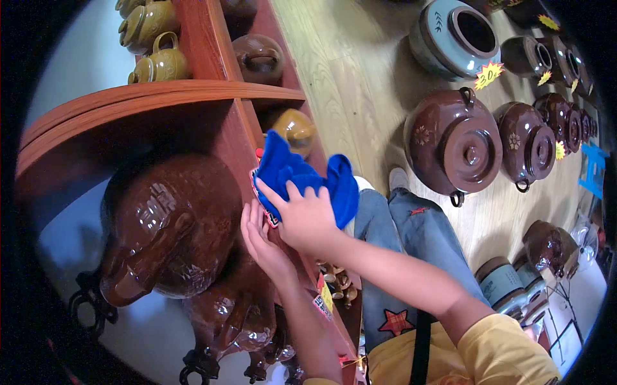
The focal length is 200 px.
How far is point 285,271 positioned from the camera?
11.09 inches

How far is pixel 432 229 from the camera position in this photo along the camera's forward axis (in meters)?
0.522

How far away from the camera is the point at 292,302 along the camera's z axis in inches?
10.89

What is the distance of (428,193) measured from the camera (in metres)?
0.836

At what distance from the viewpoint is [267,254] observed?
0.278 meters

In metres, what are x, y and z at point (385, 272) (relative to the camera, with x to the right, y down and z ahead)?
(0.089, 0.091, 0.235)

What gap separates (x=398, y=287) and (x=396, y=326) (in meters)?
0.235

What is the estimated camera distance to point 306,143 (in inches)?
26.30

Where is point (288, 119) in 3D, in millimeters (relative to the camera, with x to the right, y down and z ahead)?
(-93, -277, 609)

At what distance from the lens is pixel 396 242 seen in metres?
0.625

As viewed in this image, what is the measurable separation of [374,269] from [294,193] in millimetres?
174

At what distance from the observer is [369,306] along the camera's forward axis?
1.492ft

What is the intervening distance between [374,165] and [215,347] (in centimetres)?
82.9

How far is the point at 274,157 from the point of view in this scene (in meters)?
0.366

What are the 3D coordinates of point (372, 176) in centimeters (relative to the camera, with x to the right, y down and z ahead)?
(24.3, -11.5, 83.7)
